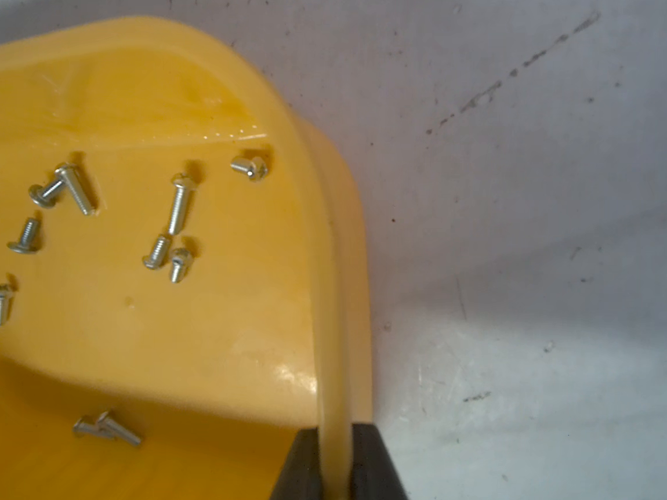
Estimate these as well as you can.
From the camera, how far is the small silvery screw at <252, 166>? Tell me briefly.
Estimated at 5.8 inches.
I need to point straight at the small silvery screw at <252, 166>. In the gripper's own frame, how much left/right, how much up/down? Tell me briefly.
Move 1.2 inches to the left and 1.6 inches up.
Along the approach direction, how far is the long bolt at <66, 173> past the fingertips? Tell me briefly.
Roughly 4.2 inches.
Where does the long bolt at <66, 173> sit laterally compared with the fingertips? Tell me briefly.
4.9 inches to the left or so.
